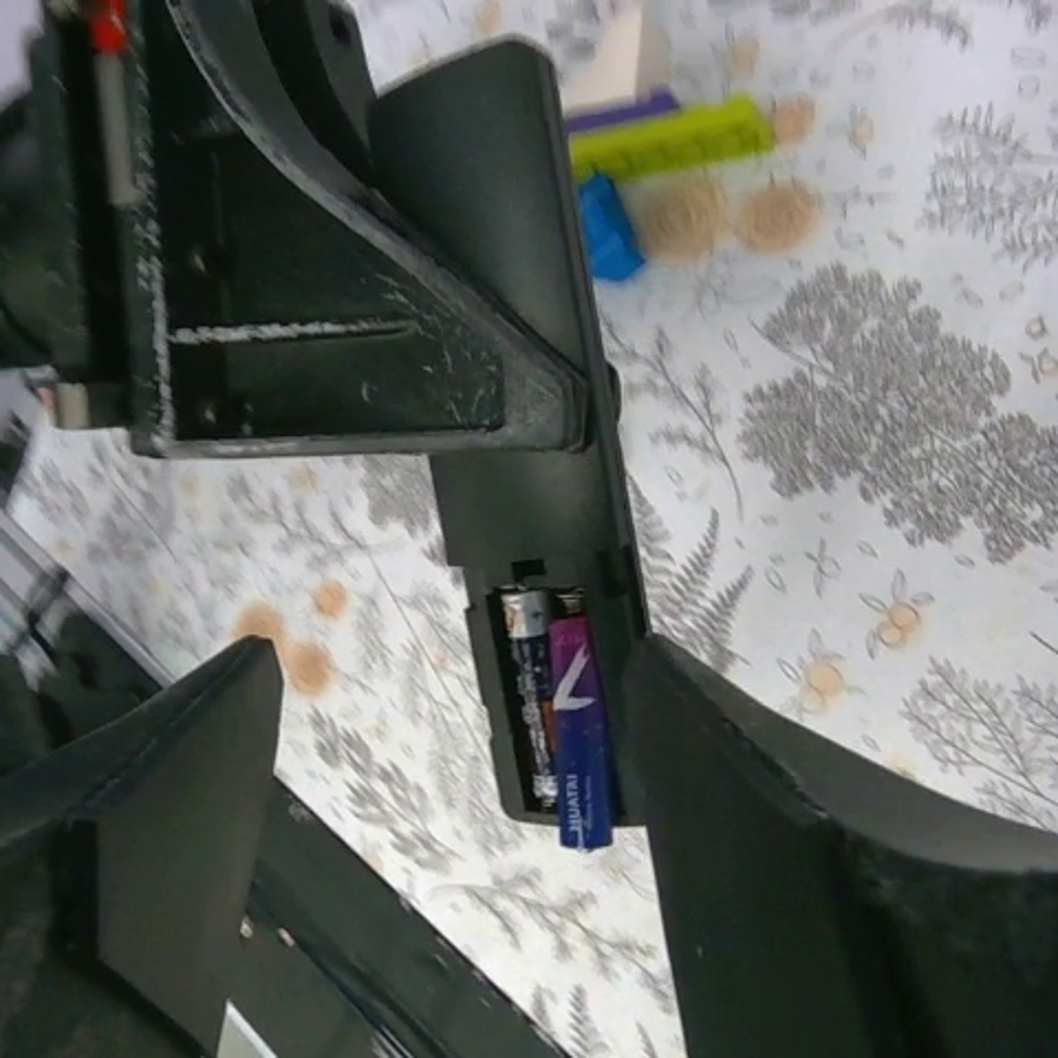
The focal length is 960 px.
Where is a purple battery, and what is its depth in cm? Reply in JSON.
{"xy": [580, 726], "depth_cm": 17.9}
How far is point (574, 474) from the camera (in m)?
0.175
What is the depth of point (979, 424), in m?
0.335
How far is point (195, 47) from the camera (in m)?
0.171
